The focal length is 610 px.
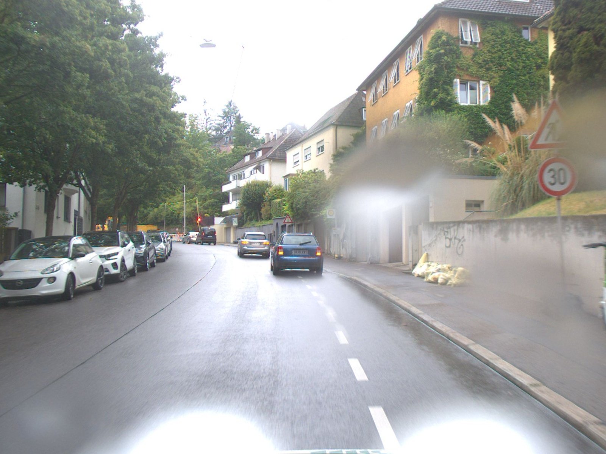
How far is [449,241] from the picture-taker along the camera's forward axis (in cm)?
1702

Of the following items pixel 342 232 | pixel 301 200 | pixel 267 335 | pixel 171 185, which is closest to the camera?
pixel 267 335

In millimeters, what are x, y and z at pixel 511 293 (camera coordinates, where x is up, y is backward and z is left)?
(-1313, -12452, -4296)

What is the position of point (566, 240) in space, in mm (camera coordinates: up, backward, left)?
(-224, -10214, -4472)

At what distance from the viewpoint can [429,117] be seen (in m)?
33.4

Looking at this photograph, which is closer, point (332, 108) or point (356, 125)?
point (356, 125)

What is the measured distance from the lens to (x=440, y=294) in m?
13.0

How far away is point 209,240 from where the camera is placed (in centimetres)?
6846

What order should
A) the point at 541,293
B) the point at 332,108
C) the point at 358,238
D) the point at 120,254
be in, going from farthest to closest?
the point at 332,108, the point at 358,238, the point at 120,254, the point at 541,293

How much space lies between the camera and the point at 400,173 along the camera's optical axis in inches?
1088

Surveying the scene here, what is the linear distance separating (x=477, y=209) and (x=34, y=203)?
2163 cm

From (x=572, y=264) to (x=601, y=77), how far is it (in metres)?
10.9

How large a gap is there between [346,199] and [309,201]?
265 inches

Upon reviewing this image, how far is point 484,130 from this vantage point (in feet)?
109

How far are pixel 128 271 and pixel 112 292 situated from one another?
362 centimetres

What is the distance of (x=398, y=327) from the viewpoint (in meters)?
9.58

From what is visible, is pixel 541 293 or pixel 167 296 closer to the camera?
pixel 541 293

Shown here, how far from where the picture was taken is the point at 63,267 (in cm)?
1443

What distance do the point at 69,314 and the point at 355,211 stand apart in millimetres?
20912

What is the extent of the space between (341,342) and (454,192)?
14159 mm

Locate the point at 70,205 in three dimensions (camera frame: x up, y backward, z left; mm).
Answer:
(1305, -39247, 14681)

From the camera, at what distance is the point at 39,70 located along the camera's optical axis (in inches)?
646

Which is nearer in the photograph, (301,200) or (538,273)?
(538,273)
